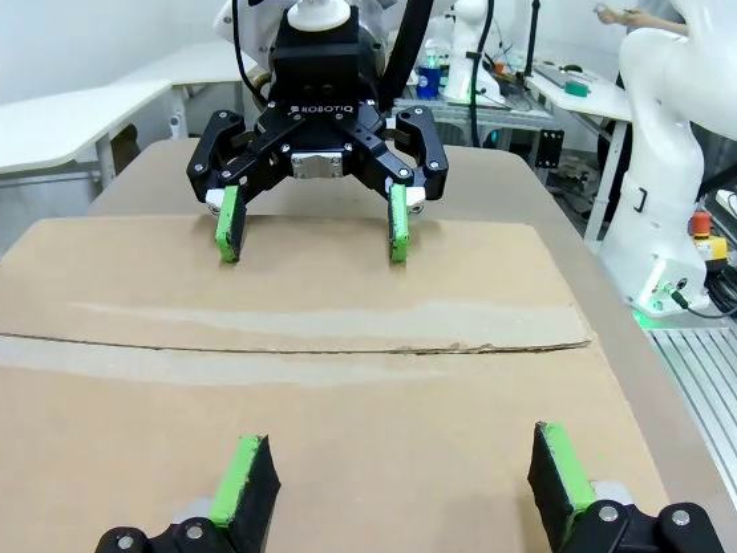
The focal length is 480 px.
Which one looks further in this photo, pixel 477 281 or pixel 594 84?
pixel 594 84

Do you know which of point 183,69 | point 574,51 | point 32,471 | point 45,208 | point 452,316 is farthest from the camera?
point 574,51

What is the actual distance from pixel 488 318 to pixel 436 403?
57 mm

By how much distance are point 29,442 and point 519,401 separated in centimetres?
20.8

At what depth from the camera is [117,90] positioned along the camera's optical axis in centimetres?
111.4

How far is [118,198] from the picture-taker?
1.827ft

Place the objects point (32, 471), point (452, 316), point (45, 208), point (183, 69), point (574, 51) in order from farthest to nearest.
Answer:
1. point (574, 51)
2. point (183, 69)
3. point (45, 208)
4. point (452, 316)
5. point (32, 471)

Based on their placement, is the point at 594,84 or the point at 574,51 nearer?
the point at 594,84

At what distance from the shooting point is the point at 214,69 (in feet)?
5.57

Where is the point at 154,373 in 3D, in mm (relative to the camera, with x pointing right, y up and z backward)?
(-96, -42, -197)

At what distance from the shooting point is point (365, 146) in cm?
27.6

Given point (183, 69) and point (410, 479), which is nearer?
point (410, 479)

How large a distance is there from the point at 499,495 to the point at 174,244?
8.89 inches

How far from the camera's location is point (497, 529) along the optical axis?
139mm

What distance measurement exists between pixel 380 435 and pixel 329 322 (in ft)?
0.22

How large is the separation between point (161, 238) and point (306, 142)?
108 mm

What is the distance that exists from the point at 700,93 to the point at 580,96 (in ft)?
4.46

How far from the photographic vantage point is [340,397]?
18.9 cm

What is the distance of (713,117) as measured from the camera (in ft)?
1.49

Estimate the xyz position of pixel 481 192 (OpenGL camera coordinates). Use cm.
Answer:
(14.5, 10.9, -60.1)

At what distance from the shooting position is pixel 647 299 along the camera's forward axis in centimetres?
61.5

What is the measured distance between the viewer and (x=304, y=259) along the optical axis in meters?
0.26

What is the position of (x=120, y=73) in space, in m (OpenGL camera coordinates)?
(-1.293, 1.086, -2.138)
